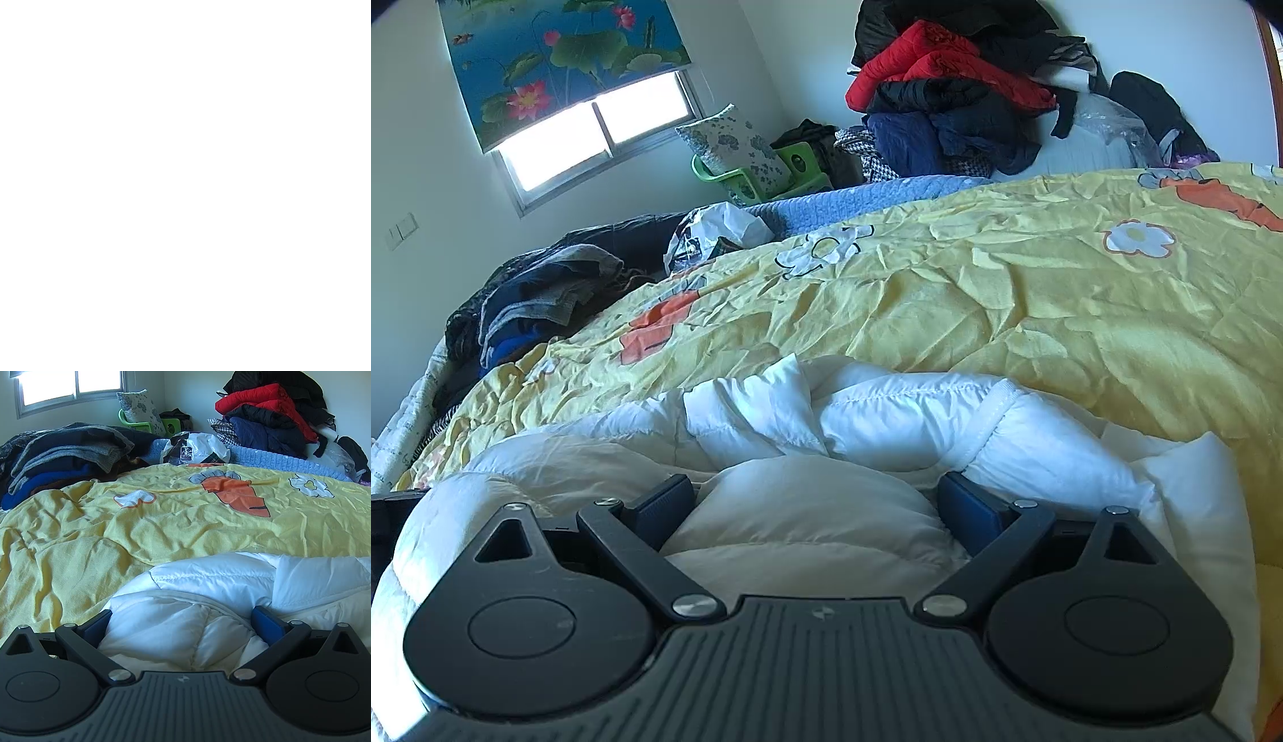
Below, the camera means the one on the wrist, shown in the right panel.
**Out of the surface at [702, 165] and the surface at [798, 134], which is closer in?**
The surface at [702, 165]

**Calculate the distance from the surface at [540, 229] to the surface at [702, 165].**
Around 0.86 meters

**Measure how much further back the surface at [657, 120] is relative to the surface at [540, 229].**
Around 0.26 meters

